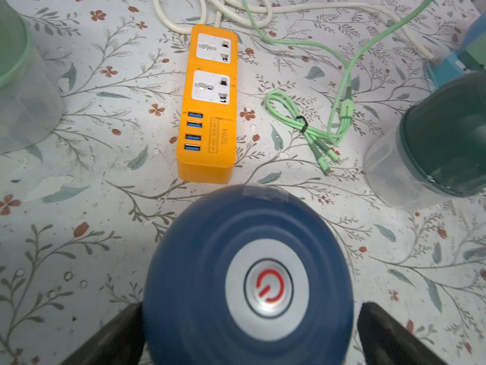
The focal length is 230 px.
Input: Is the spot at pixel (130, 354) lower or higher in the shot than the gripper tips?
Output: Lower.
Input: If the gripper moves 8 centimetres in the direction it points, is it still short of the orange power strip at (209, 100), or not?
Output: Yes.
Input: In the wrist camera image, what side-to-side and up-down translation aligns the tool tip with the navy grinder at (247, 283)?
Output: Left by 0.4 centimetres; up by 2.5 centimetres.
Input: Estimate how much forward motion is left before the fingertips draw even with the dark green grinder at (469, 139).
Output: 9.9 centimetres.
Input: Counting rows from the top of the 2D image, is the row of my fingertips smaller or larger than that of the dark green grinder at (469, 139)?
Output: Larger.
